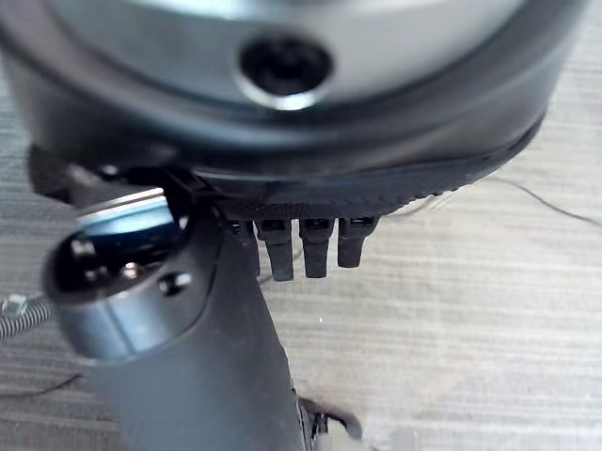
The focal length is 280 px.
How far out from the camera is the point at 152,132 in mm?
50

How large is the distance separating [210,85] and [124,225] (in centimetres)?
3.1

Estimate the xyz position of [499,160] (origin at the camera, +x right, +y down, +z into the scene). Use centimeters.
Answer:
(4.8, -1.8, 6.8)

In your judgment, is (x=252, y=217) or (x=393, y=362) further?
(x=393, y=362)

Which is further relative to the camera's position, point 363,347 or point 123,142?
point 363,347

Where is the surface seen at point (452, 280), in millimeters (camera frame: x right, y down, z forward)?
(338, 98, 627)

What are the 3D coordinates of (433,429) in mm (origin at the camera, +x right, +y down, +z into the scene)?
(254, 369, 541)

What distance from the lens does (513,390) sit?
55.9 cm

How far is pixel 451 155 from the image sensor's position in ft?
0.20

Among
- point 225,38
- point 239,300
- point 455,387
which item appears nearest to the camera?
point 225,38

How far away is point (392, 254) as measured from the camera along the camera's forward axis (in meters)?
0.64

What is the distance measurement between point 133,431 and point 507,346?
722 millimetres

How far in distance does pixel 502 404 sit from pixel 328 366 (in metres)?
0.34

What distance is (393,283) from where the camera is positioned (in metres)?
0.62

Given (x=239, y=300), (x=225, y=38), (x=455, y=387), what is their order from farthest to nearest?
(x=455, y=387) > (x=239, y=300) > (x=225, y=38)

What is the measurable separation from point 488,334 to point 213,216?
0.70 m

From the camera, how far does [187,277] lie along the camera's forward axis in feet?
0.17

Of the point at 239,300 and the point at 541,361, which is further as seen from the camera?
the point at 541,361

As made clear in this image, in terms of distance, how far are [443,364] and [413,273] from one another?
0.616 ft

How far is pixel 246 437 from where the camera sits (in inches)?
2.95

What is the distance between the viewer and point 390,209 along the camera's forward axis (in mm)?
84

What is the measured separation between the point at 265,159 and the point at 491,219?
76.5cm

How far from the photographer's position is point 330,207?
0.08m
